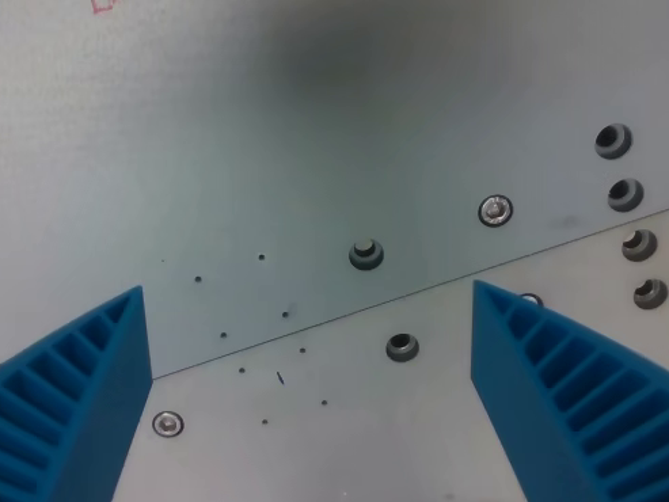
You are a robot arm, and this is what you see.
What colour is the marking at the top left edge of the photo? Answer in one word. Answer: Red
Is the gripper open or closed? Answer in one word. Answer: Open
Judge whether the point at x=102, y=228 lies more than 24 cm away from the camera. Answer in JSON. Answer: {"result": true}
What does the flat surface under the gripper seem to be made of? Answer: It seems to be made of metal.
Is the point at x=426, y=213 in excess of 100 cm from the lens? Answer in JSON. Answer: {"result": false}
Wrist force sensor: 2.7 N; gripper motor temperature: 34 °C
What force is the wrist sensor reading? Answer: 2.7 N
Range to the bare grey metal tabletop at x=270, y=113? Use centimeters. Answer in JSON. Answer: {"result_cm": 39.7}
